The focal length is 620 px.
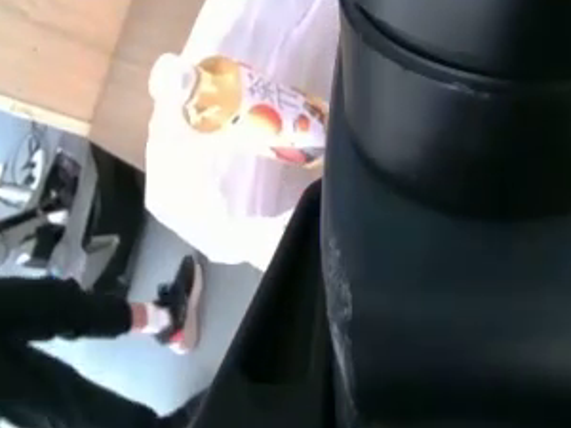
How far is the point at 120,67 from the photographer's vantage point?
41.40 inches

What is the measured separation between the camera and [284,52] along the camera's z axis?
64.9 centimetres

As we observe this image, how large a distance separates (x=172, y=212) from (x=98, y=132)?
517 millimetres

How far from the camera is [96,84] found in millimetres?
1081

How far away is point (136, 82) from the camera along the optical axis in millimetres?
997

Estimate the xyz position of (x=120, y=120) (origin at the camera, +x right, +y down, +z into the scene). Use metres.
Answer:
(-0.245, -0.142, 1.010)

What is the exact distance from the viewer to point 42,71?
103.1 centimetres

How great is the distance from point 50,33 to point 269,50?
523 mm

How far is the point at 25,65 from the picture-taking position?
1.016 metres

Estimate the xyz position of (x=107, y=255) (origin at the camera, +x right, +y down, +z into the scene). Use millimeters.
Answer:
(-591, 144, 2250)

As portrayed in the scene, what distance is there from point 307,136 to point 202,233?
0.131 metres

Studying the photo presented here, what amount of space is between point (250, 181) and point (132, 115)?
38.3 centimetres

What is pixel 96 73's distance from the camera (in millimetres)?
1076

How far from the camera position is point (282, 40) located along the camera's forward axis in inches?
25.26
